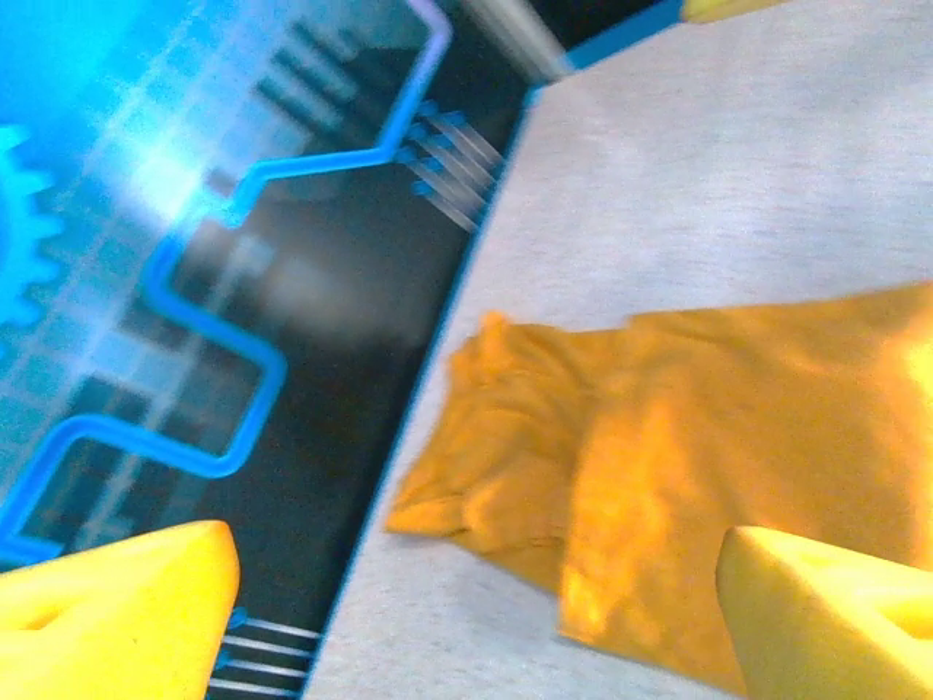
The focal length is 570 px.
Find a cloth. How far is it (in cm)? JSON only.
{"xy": [594, 463], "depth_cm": 39.9}
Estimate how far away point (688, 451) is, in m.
0.375
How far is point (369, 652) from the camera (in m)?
0.500
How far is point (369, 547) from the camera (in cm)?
56.8
